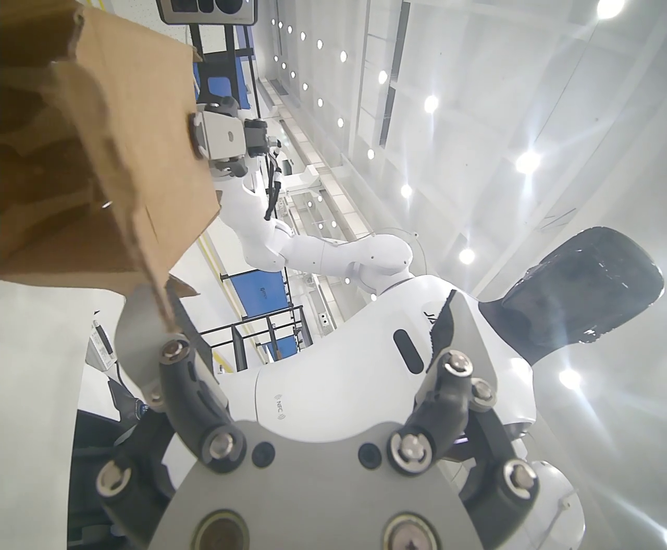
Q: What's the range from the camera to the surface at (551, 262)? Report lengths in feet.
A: 1.4ft
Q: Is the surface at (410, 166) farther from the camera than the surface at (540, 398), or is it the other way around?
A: The surface at (410, 166)
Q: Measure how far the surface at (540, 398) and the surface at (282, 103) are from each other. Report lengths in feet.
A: 27.1ft
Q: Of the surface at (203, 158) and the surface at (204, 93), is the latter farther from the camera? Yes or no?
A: Yes
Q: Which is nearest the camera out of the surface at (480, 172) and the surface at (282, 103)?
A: The surface at (480, 172)
